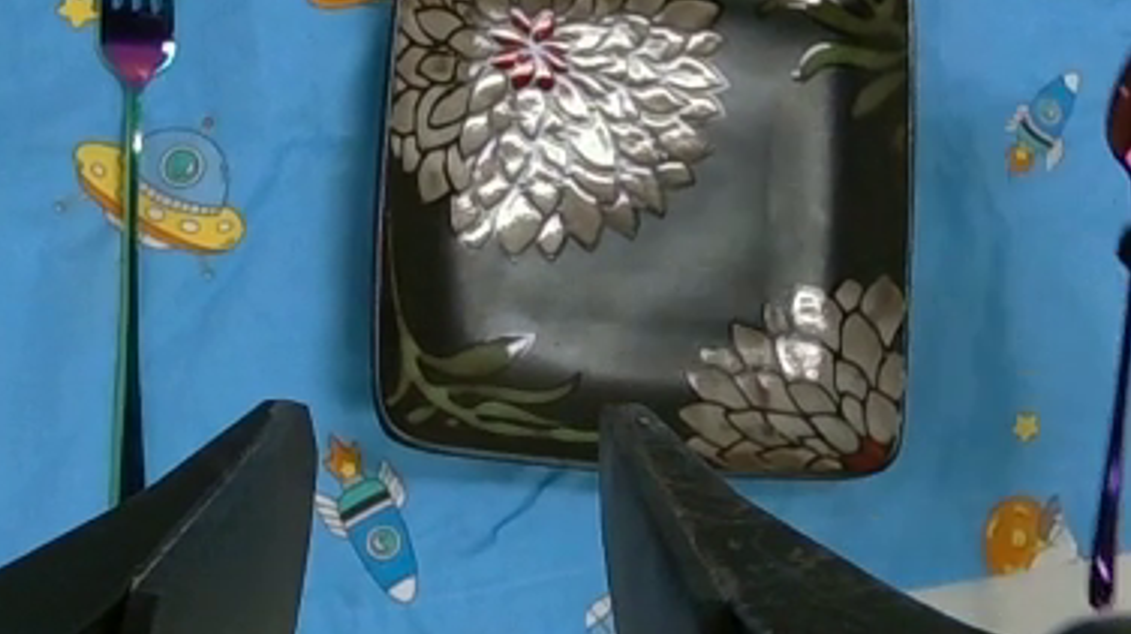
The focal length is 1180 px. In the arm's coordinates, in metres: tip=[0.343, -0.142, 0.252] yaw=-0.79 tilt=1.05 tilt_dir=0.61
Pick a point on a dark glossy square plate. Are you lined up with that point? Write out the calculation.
Dark glossy square plate: at (645, 166)
Going straight down, the gripper lands at: (273, 443)
Gap right in the picture ≈ 0.125 m
Gap up in the picture ≈ 0.097 m
Picture right, in the arm's axes = (cos(yaw), sin(yaw)) = (cos(-0.79), sin(-0.79)) = (0.704, -0.710)
Picture up, in the arm's axes = (-sin(yaw), cos(yaw)) = (0.710, 0.704)
Move = gap right × picture right + gap up × picture up = 0.125 × (0.704, -0.710) + 0.097 × (0.710, 0.704) = (0.157, -0.020) m
Target = tip + move = (0.343, -0.142) + (0.157, -0.020) = (0.500, -0.162) m
Distance to move = √(0.157² + (-0.020)²) = 0.158 m
Lined up (within 0.02 m)? 0.158 ≥ 0.02, so no
